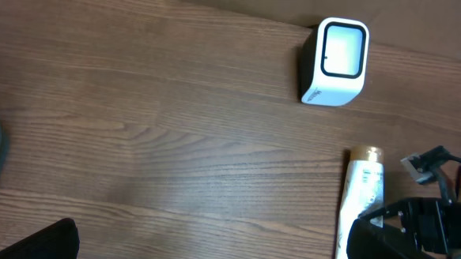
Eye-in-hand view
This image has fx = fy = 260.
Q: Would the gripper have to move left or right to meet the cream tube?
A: right
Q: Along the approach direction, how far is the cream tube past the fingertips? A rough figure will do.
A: about 26cm
